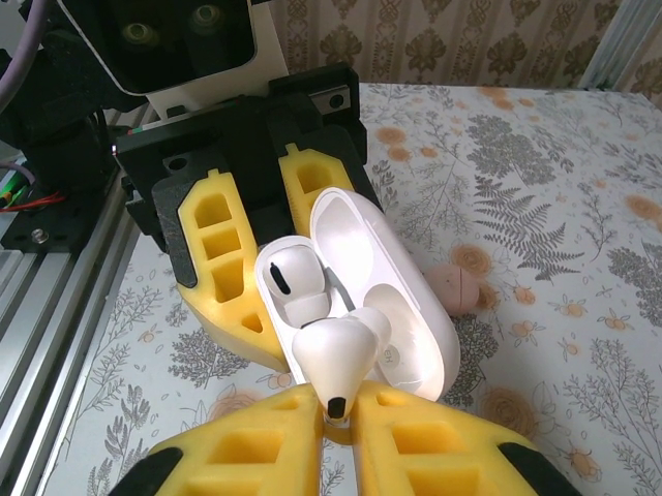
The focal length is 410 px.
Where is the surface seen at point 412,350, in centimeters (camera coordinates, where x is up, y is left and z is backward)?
(-2.3, -1.7, -9.0)

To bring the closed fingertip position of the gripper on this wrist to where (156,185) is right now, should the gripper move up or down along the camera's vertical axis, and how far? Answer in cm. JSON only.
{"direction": "up", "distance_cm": 5.5}

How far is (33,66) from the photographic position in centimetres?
32.4

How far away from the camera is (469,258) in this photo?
391mm

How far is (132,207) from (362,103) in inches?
18.80

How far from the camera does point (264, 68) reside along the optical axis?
0.148 metres

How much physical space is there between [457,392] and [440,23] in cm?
58.3

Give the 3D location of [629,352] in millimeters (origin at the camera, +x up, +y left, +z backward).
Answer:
(-87, -245, -332)

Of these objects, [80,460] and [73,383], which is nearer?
[80,460]

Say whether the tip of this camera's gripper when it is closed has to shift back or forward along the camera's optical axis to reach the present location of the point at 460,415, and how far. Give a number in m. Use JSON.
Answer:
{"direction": "back", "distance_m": 0.021}

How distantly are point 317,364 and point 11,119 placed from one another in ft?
1.278

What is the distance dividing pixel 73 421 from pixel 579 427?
1.170 ft

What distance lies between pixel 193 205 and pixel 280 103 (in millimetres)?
49

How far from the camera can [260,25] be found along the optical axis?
12.9 cm

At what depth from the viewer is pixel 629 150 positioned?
535 mm

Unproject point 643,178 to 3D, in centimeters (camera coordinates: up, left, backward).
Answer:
(8.6, -38.5, -49.6)

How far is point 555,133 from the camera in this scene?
0.553 m

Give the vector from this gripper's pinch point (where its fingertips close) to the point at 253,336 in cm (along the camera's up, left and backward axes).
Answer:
(1.1, 2.4, -1.9)

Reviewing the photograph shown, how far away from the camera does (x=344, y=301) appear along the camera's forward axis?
0.104 meters

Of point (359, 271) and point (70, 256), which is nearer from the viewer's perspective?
point (359, 271)

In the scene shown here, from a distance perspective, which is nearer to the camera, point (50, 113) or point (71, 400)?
point (71, 400)

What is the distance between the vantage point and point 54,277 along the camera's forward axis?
13.93 inches

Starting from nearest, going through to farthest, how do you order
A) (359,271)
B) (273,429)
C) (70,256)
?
(273,429) < (359,271) < (70,256)

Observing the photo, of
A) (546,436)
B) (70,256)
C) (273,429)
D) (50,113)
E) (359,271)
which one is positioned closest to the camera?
(273,429)

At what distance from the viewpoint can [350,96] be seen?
0.161 meters

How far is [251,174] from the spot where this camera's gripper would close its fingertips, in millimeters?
96

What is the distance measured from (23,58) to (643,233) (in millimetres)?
544
